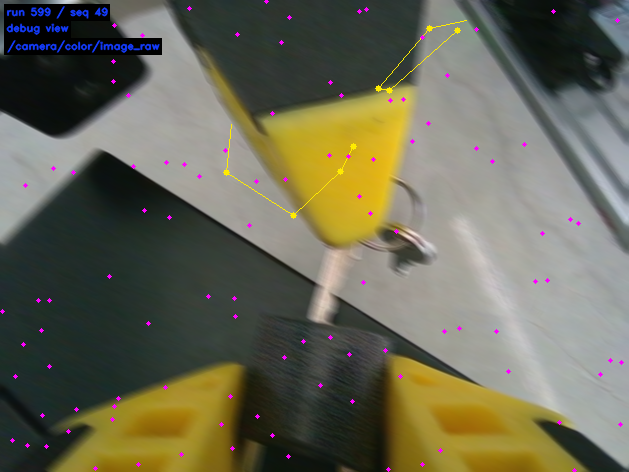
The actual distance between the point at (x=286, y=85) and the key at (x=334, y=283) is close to 49 millimeters.
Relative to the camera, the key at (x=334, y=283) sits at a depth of 99 millimeters.
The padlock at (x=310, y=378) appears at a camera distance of 84 millimeters.
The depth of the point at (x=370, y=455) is 79 millimeters.
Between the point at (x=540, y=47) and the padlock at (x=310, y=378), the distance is 390 millimeters.
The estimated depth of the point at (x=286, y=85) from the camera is 81 millimeters.
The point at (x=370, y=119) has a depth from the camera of 84 millimeters.
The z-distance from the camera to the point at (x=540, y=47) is 344 millimeters.
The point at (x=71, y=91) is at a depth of 122 millimeters.
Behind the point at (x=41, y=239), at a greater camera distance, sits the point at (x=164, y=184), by 213 millimeters.
